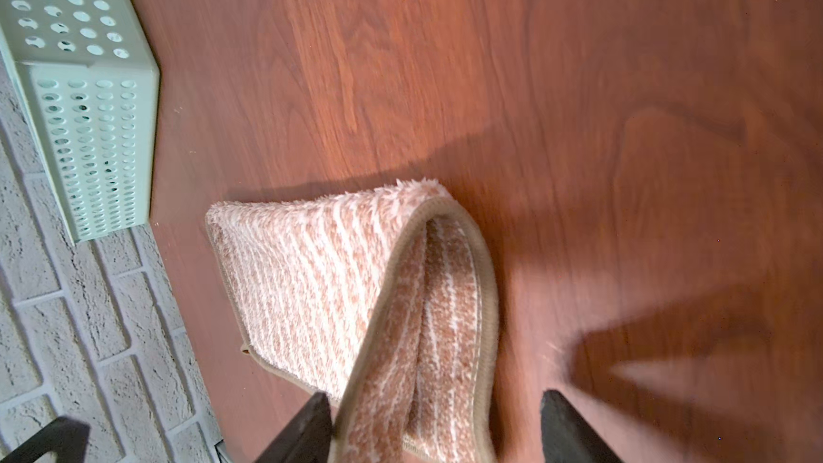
What lateral offset separates the mint-green basket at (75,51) from the gripper's fingertips (cm)?
Roughly 28 centimeters left.
Ignoring left-right and up-down, how far ahead of the fingers along the tool axis is the mint-green basket (cm)?
Still 21 centimeters.
How far above or below the gripper's pointing line is the mint-green basket in the wrist camera image (cm)?
Jog 9 centimeters up.
